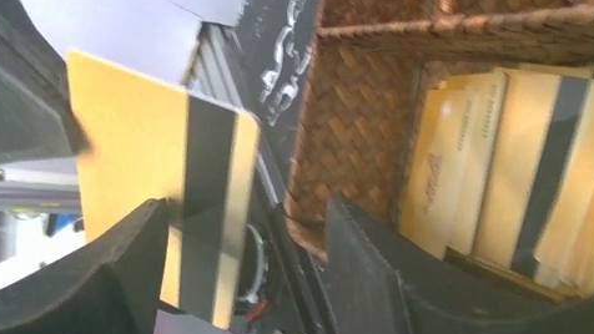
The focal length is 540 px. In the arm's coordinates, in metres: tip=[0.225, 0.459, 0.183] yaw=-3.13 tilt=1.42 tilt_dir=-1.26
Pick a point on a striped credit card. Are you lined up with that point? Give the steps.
Striped credit card: pixel (172, 141)
Spot straight below the gripper: (224, 201)
Gap right in the picture: about 0.009 m (measured parallel to the ground, though from here the point appears left of the landing spot)
Gap up in the picture: about 0.012 m
Picture right, in the arm's axes = (cos(yaw), sin(yaw)) = (cos(-3.13), sin(-3.13)) = (-1.000, -0.012)
Picture up, in the arm's axes = (-sin(yaw), cos(yaw)) = (0.012, -1.000)
Move = gap right * picture right + gap up * picture up = 0.009 * (-1.000, -0.012) + 0.012 * (0.012, -1.000) = (-0.009, -0.012) m
Target = tip + move = (0.225, 0.459) + (-0.009, -0.012) = (0.216, 0.447) m
Length of the move = sqrt((-0.009)^2 + (-0.012)^2) = 0.015 m
Lined up (within 0.02 m)? 0.015 < 0.02, so yes
